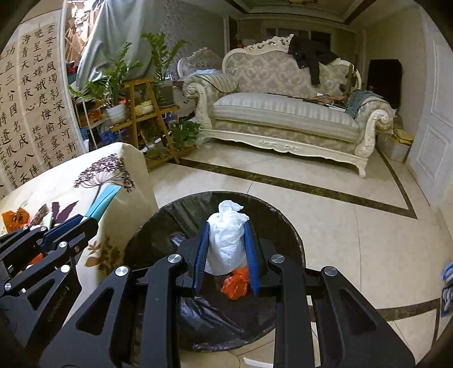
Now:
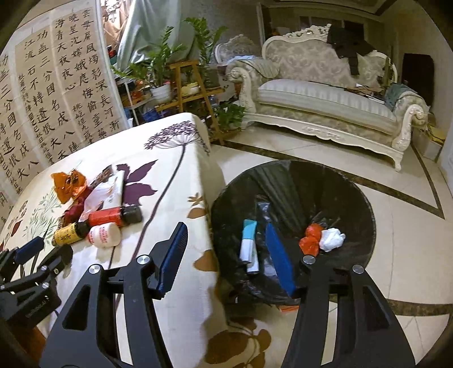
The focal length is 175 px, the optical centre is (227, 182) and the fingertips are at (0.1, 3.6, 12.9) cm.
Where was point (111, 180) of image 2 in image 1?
[44, 220]
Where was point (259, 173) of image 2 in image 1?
[177, 208]
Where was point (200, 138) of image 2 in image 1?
[122, 173]
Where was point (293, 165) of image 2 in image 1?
[214, 196]
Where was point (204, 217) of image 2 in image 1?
[97, 266]
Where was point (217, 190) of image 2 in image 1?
[137, 226]
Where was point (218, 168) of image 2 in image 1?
[146, 198]
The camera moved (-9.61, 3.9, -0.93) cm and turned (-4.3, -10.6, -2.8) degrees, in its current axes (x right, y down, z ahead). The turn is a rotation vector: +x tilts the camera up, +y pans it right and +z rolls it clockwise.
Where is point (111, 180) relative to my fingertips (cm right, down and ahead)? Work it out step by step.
Match in image 1: (44, 220)
Lens distortion: too large to triangulate
Depth by eye ≈ 23.1 cm
Right of the camera ≈ -18.0 cm
Down from the camera ≈ -0.4 cm
Offset = (right, down, depth) − fingertips = (-18.0, -0.4, 23.1) − (0.1, 3.6, 12.9) = (-18.1, -4.0, 10.2) cm
Would closing now pinch that exact spot? no
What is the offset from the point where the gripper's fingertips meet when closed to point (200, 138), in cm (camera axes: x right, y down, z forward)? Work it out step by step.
Match in image 1: (122, 173)
Lens distortion: too large to triangulate
Depth by eye ≈ 35.7 cm
Right of the camera ≈ -5.6 cm
Down from the camera ≈ -9.3 cm
Offset = (right, down, depth) − fingertips = (-5.6, -9.3, 35.7) − (0.1, 3.6, 12.9) = (-5.7, -12.9, 22.8) cm
Would closing now pinch that exact spot? no
